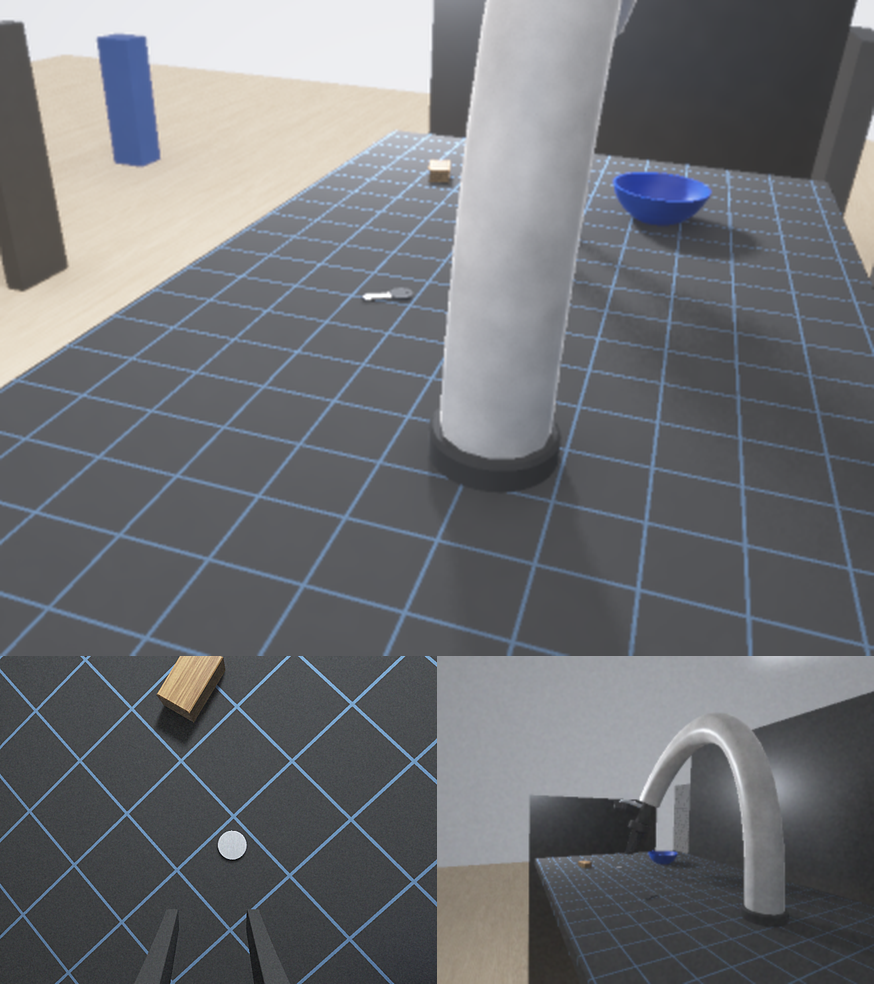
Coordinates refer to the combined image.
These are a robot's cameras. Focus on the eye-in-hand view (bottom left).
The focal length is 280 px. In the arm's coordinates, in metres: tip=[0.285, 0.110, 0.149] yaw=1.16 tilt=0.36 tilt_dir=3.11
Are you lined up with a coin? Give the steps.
Coin: pixel (232, 845)
Spot straight below the gripper: (222, 897)
Gap right in the image ≈ 0.007 m
Gap up in the image ≈ 0.038 m
Image right, in the arm's axes = (cos(yaw), sin(yaw)) = (cos(1.16), sin(1.16)) = (0.399, 0.917)
Image up, in the arm's axes = (-sin(yaw), cos(yaw)) = (-0.917, 0.399)
Move = gap right × image right + gap up × image up = 0.007 × (0.399, 0.917) + 0.038 × (-0.917, 0.399) = (-0.032, 0.022) m
New position = tip + move = (0.285, 0.110) + (-0.032, 0.022) = (0.253, 0.132) m
Distance to move = √((-0.032)² + 0.022²) = 0.039 m
Lined up (within 0.02 m)? 0.039 ≥ 0.02, so no
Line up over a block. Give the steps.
Block: pixel (191, 684)
Spot straight below the gripper: (222, 897)
Gap right in the image ≈ -0.021 m
Gap up in the image ≈ 0.150 m
Image right, in the arm's axes = (cos(yaw), sin(yaw)) = (cos(1.16), sin(1.16)) = (0.399, 0.917)
Image up, in the arm's axes = (-sin(yaw), cos(yaw)) = (-0.917, 0.399)
Move = gap right × image right + gap up × image up = -0.021 × (0.399, 0.917) + 0.150 × (-0.917, 0.399) = (-0.146, 0.041) m
New position = tip + move = (0.285, 0.110) + (-0.146, 0.041) = (0.139, 0.151) m
Distance to move = √((-0.146)² + 0.041²) = 0.152 m
Lined up before moving (within 0.02 m)? 0.152 ≥ 0.02, so no
